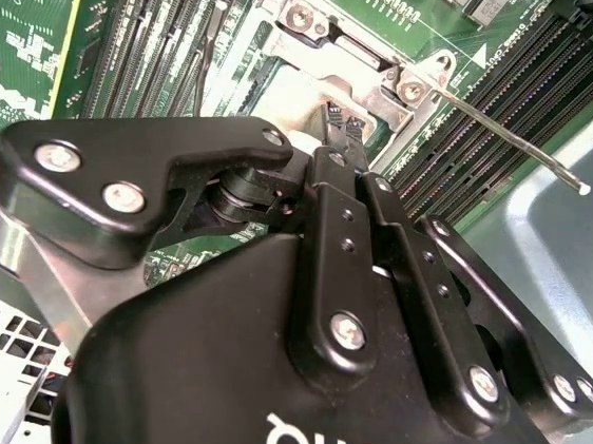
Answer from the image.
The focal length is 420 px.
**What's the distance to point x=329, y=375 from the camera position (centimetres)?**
6.5

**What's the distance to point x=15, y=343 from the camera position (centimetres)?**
24.7

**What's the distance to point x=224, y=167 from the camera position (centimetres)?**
10.5

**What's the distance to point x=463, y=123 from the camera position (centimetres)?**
15.9

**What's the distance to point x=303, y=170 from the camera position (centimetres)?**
12.9

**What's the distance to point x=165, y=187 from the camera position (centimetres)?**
8.2

